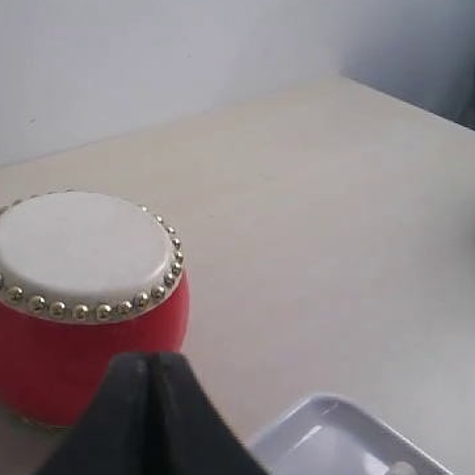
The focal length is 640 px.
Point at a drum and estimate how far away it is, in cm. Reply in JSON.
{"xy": [76, 276], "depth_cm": 34.8}
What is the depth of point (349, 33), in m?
0.930
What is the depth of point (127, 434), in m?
0.087
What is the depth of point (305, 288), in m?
0.532
